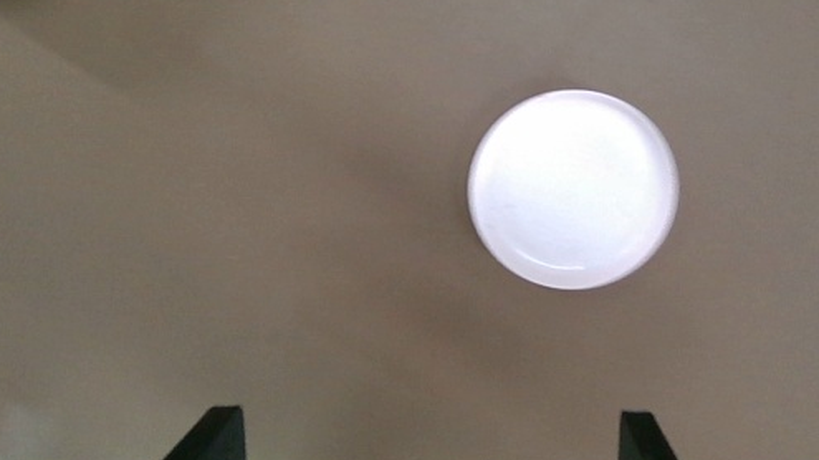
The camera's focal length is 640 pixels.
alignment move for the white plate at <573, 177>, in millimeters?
101 mm to the right, 23 mm up
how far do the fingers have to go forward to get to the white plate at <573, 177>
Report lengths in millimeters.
about 438 mm
